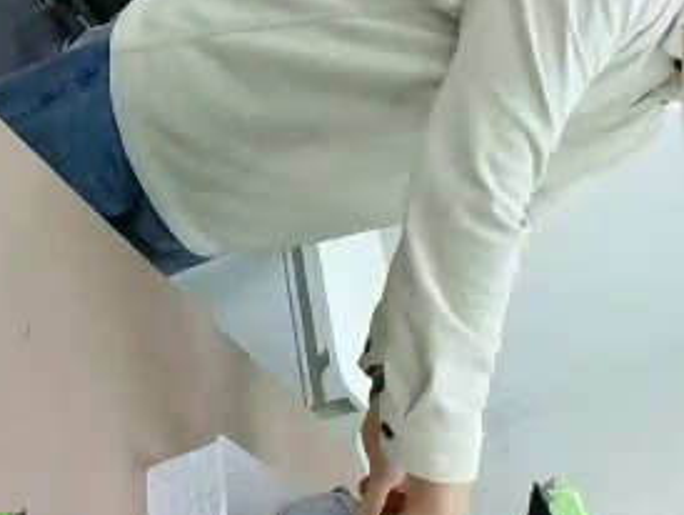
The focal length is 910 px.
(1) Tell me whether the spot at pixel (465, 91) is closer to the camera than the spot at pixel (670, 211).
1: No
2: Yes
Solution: 2
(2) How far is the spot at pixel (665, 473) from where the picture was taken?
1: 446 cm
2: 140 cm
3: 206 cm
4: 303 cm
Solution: 4
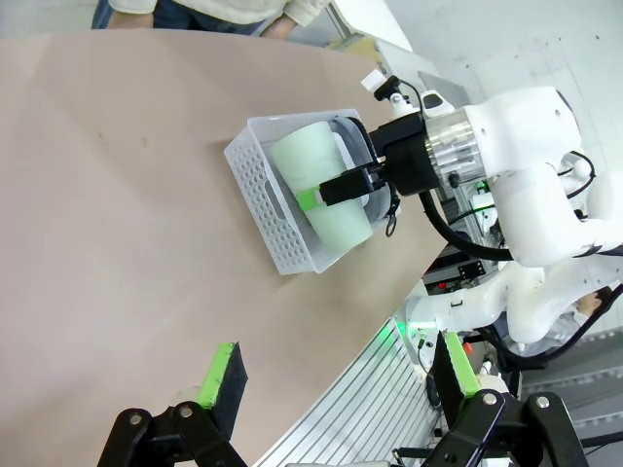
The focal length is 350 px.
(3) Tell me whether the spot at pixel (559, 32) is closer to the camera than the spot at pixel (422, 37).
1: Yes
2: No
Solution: 1
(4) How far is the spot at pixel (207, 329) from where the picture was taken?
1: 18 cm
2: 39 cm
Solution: 2
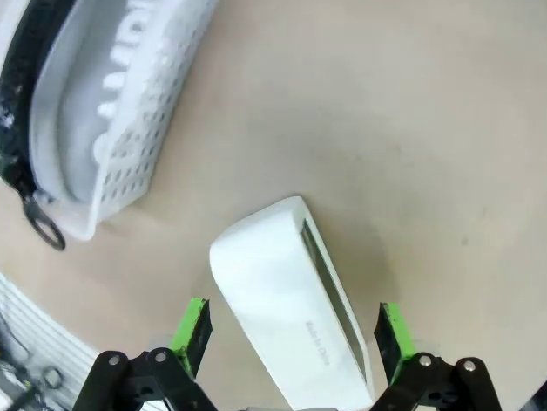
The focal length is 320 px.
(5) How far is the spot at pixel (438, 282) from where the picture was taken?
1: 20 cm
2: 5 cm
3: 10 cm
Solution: 1
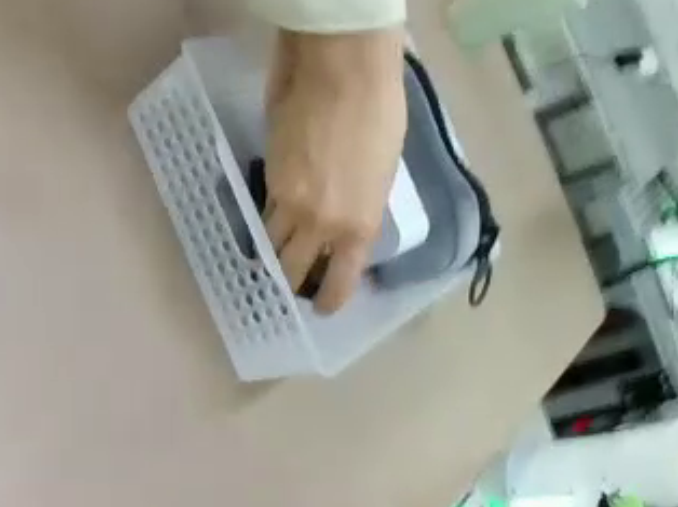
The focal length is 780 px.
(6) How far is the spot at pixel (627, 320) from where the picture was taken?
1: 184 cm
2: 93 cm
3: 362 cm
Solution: 1
